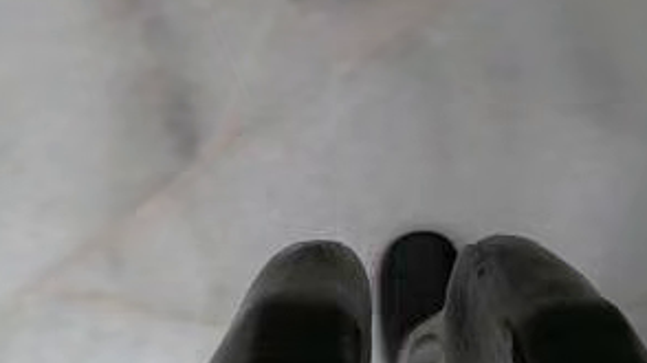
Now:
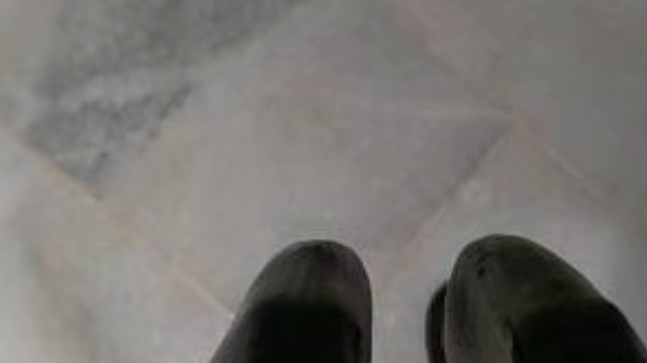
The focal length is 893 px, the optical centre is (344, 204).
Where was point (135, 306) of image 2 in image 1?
out of view
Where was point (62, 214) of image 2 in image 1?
out of view
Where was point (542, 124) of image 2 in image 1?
out of view
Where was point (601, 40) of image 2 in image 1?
out of view
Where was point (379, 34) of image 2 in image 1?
out of view
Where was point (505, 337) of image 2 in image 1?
on the gripper
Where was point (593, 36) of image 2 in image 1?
out of view
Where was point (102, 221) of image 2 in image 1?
out of view
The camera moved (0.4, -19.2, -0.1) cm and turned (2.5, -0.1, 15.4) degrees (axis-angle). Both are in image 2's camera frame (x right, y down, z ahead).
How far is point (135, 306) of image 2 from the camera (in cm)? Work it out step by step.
Match in image 1: out of view, so can't triangulate
Depth by eye ≈ 68.1 cm
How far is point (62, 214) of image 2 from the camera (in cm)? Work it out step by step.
Match in image 1: out of view, so can't triangulate
Depth by eye ≈ 69.0 cm
